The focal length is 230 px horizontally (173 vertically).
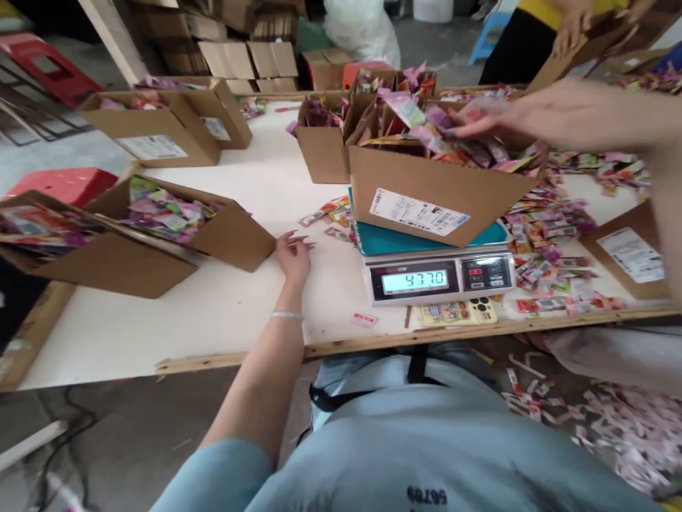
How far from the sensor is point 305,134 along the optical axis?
48.5 centimetres

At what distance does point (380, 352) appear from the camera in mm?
460

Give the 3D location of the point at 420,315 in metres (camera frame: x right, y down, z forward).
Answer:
(0.147, 0.144, 0.405)

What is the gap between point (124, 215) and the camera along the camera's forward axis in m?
0.42

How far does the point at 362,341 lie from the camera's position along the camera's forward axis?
376 mm

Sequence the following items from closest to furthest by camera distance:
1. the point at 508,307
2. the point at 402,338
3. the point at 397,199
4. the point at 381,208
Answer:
the point at 397,199, the point at 381,208, the point at 402,338, the point at 508,307

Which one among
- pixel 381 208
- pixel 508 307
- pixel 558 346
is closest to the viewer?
pixel 381 208

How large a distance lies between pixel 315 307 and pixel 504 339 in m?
1.10

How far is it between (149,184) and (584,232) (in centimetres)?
88.3

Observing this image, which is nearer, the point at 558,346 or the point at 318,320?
the point at 318,320

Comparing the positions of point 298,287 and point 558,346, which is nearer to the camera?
point 298,287

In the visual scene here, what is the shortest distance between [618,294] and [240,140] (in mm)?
1097

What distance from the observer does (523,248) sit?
0.45 m

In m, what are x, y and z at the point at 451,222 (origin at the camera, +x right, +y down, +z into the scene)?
(0.154, -0.062, 0.299)

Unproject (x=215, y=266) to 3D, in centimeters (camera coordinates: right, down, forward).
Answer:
(-26.8, 3.0, 51.8)

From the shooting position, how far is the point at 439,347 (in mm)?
412

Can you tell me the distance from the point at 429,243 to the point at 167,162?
0.78m

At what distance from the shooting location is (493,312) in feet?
1.30

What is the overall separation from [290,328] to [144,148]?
2.383 ft

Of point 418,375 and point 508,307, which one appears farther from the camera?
point 508,307

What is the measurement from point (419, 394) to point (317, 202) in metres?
0.59

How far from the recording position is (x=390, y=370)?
0.35 metres

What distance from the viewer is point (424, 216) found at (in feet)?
1.01
